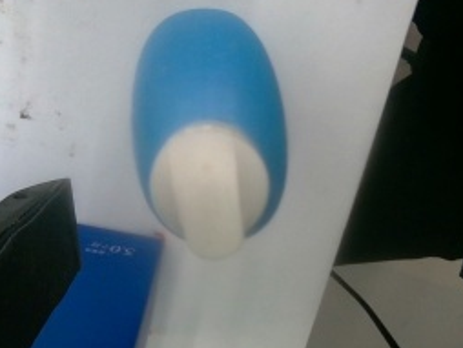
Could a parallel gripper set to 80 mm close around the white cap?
yes

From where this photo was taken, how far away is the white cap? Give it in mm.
approx. 102 mm

